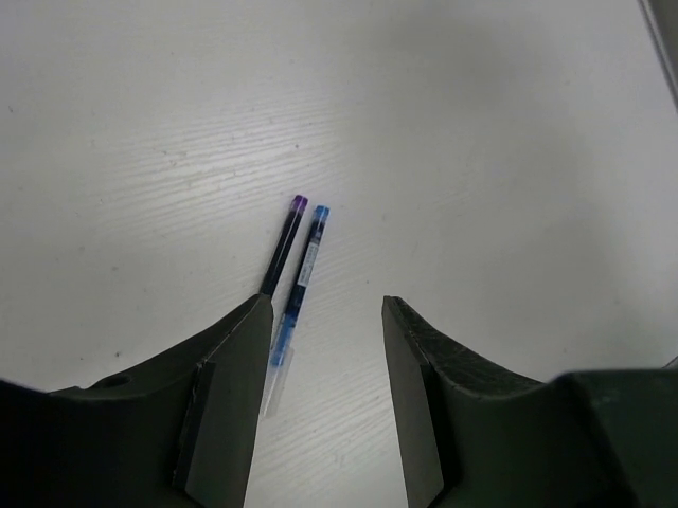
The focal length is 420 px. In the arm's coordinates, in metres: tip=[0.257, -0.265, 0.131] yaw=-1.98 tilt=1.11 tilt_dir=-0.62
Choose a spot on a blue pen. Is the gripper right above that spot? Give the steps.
Blue pen: pixel (281, 351)
Where the gripper would land: (257, 318)
Gap right in the image ≈ 0.014 m
Gap up in the image ≈ -0.020 m
Image right, in the arm's axes = (cos(yaw), sin(yaw)) = (cos(-1.98), sin(-1.98)) = (-0.398, -0.917)
Image up, in the arm's axes = (-sin(yaw), cos(yaw)) = (0.917, -0.398)
Move = gap right × image right + gap up × image up = 0.014 × (-0.398, -0.917) + (-0.020) × (0.917, -0.398) = (-0.024, -0.005) m
Target = tip + move = (0.257, -0.265) + (-0.024, -0.005) = (0.233, -0.270) m
Distance to move = √((-0.024)² + (-0.005)²) = 0.025 m
Lined up (within 0.02 m)? 0.025 ≥ 0.02, so no
